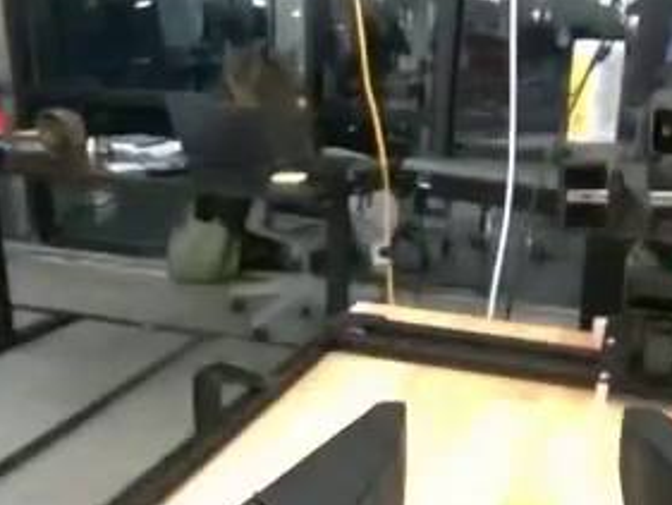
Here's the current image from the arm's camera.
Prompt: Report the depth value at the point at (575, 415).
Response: 74.8 centimeters.

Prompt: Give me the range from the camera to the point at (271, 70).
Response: 333.3 centimeters or so.

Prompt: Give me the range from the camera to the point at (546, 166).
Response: 135.1 centimeters.

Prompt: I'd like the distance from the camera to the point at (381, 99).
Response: Maybe 376.9 centimeters.

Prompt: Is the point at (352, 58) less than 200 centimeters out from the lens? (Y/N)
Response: N

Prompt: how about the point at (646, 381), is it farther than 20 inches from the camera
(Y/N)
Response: Y

